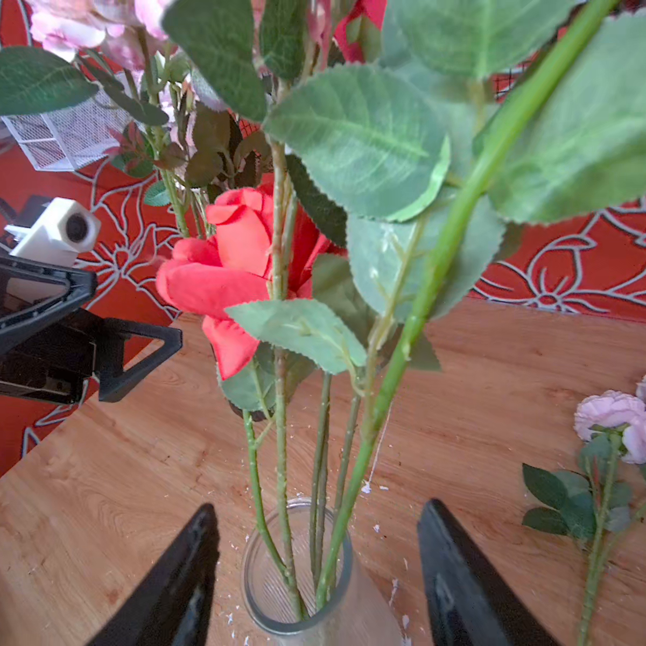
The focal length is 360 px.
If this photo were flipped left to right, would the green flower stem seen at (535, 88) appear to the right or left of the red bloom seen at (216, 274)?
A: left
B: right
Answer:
A
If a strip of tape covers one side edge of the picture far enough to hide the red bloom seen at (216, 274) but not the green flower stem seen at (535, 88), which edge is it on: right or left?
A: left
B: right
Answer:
A
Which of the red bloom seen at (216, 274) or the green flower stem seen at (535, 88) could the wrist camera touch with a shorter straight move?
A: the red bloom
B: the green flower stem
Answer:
B
